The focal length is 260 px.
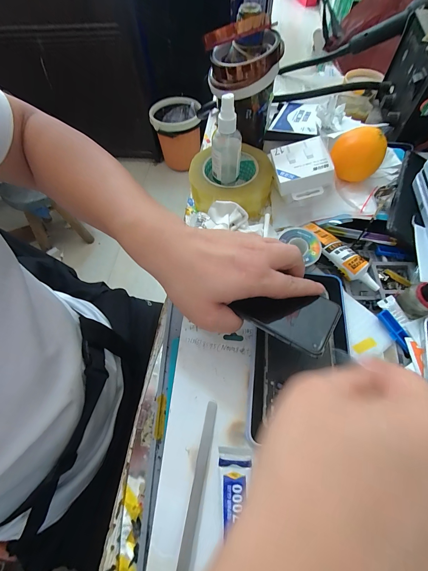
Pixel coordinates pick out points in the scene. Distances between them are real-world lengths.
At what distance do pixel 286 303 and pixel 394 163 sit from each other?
30.9 centimetres

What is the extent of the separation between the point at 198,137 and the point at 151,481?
4.404 feet

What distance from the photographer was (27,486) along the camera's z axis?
0.30 m

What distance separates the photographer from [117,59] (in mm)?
1140

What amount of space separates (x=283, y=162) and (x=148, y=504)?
0.41 meters

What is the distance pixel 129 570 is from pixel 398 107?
2.200 feet

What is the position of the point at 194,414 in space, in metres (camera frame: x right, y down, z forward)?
(-0.019, 0.125, 0.255)

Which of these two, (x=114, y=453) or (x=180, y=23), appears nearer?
(x=114, y=453)

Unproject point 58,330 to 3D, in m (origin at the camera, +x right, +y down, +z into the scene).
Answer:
(-0.201, 0.058, 0.340)

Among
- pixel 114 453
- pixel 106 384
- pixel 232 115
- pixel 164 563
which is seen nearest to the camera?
pixel 164 563

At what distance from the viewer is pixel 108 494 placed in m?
0.46

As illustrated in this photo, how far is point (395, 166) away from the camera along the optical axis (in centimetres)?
38.0

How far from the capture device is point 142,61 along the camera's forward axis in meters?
1.15

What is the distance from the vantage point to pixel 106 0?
1006 mm

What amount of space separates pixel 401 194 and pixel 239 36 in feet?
0.91

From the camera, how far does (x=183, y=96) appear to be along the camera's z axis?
1.29 m

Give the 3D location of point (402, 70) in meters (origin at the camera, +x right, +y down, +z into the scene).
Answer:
(0.316, -0.360, 0.440)

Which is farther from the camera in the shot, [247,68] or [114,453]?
[114,453]

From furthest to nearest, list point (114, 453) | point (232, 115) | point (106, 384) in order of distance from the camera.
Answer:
point (114, 453) > point (106, 384) > point (232, 115)

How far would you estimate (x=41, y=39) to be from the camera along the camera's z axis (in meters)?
1.10

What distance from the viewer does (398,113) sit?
0.42 meters

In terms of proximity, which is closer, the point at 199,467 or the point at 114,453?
the point at 199,467

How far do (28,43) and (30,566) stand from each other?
168.3cm
